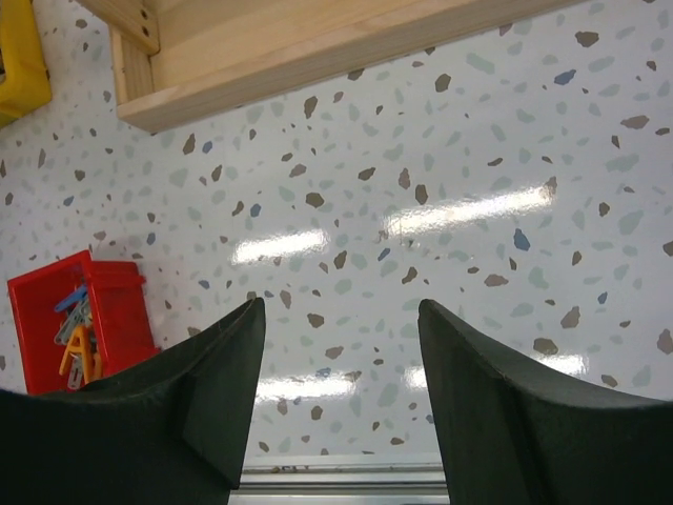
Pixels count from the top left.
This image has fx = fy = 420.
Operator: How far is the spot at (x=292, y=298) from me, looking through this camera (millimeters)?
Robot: Approx. 448 millimeters.
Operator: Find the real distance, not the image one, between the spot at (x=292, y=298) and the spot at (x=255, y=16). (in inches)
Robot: Approx. 12.6 inches.
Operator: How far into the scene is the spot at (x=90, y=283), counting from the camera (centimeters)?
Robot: Approx. 42.9 centimeters.
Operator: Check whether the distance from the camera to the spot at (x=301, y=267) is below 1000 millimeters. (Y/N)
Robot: Y.
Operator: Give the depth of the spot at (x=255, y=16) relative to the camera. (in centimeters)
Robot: Approx. 46.4 centimeters.
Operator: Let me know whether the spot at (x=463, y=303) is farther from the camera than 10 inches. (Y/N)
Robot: Y.
